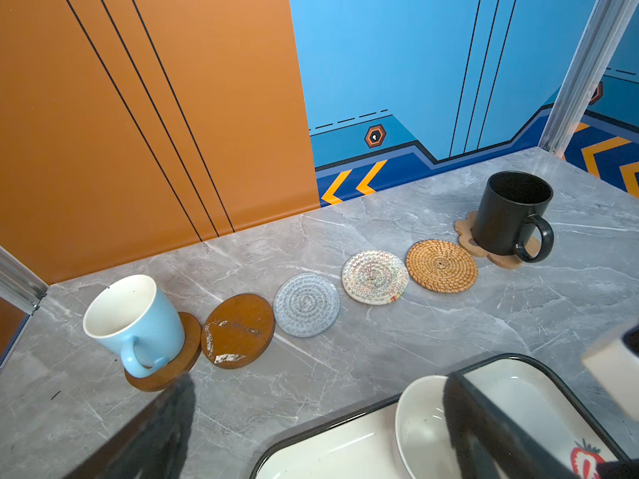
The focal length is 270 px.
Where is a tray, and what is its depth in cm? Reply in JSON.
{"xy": [347, 449], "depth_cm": 28.9}
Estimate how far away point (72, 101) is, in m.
0.395
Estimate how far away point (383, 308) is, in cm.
40.4
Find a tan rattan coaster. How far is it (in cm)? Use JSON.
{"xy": [440, 264], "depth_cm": 44.1}
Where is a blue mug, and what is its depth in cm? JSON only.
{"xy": [133, 333], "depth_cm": 30.5}
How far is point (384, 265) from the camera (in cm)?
45.1
